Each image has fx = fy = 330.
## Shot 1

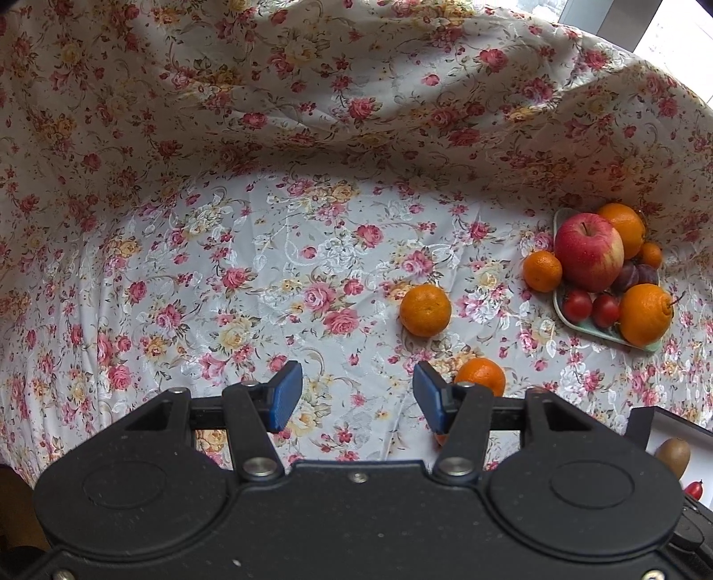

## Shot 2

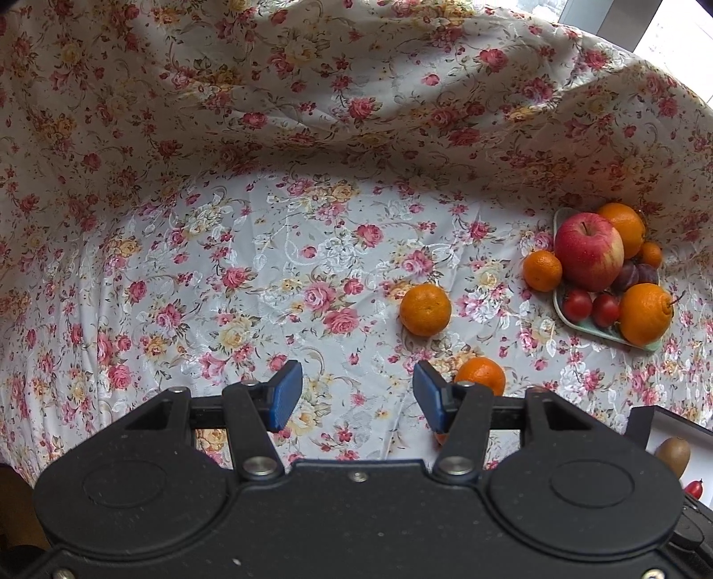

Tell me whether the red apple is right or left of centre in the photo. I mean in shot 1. right
